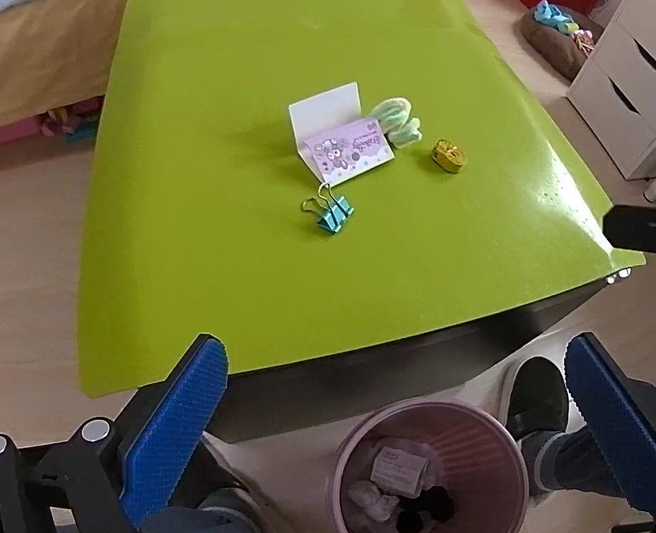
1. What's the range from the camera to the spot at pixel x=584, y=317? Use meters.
0.715m, roughly.
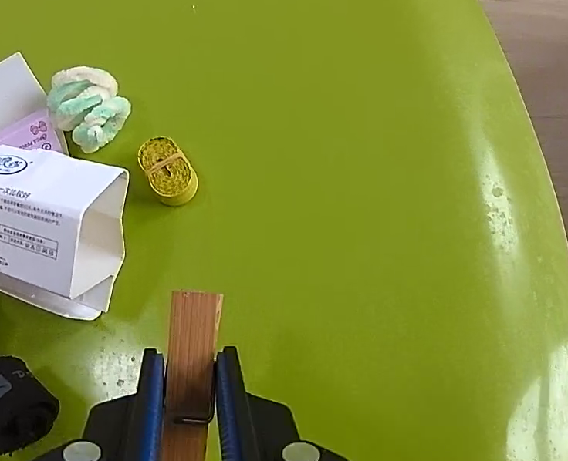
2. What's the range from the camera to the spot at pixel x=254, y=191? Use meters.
0.201m, roughly.
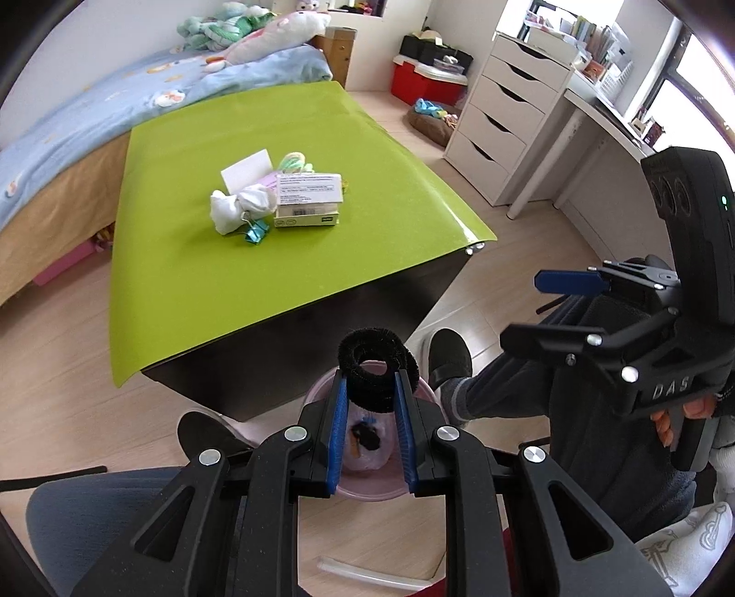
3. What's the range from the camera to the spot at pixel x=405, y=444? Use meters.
0.078m, roughly.
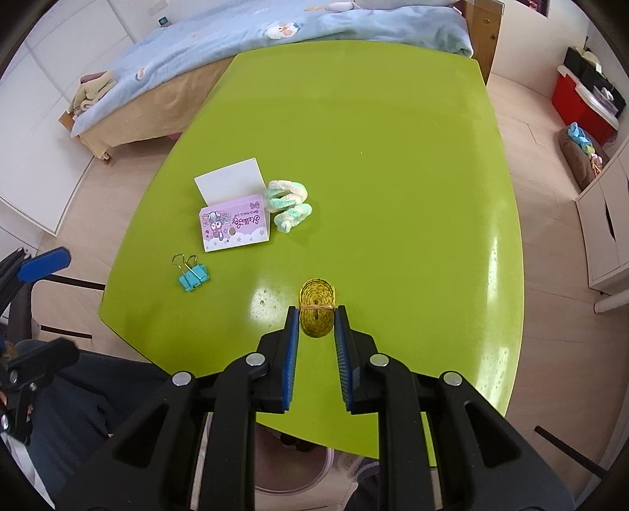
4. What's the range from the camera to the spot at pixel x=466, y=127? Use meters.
0.212m, roughly.
